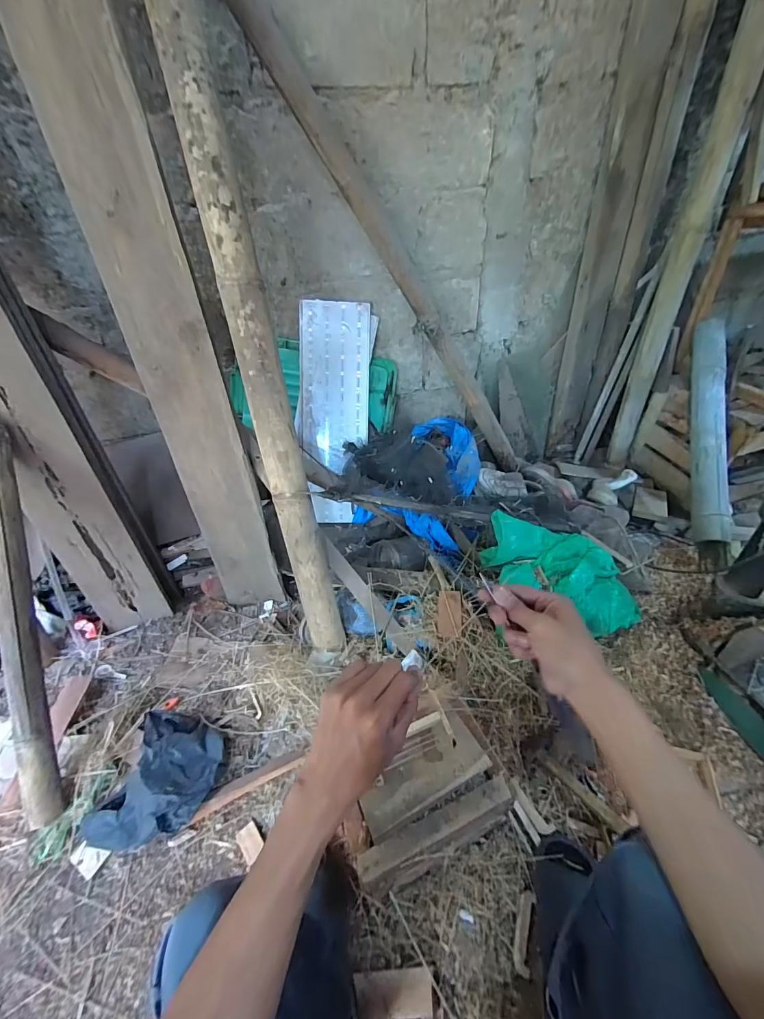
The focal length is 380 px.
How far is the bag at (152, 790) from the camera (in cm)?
76.3
